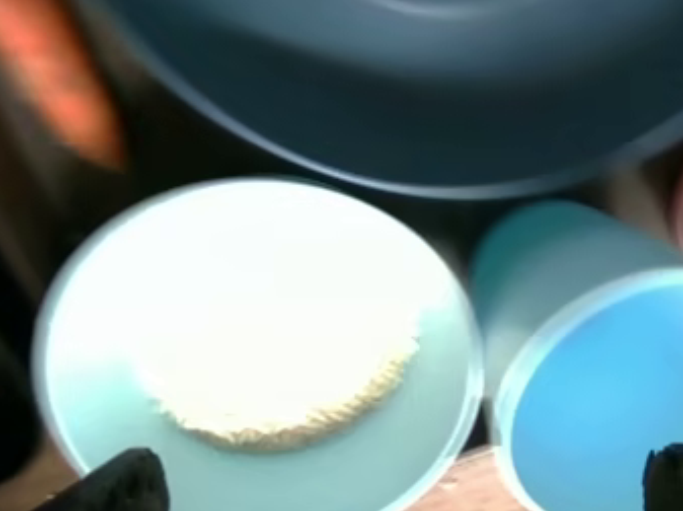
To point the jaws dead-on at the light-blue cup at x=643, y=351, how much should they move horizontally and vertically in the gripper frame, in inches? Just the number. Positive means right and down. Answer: (2.8, 1.7)
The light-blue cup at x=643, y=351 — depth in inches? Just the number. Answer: 7.8
